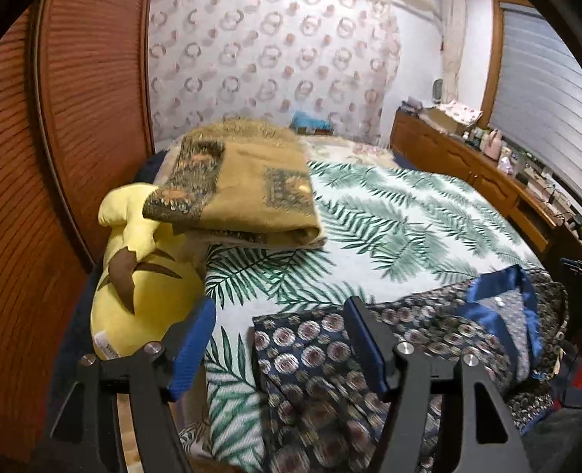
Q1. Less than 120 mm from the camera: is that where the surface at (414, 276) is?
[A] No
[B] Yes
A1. [A] No

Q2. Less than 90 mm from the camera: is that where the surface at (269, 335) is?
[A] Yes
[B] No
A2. [B] No

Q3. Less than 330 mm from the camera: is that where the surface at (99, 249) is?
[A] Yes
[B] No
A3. [B] No

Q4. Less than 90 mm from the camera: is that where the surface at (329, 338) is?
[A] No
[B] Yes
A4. [A] No

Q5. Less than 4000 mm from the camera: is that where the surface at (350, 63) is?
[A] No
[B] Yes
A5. [B] Yes

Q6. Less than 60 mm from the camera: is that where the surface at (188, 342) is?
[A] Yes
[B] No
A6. [B] No

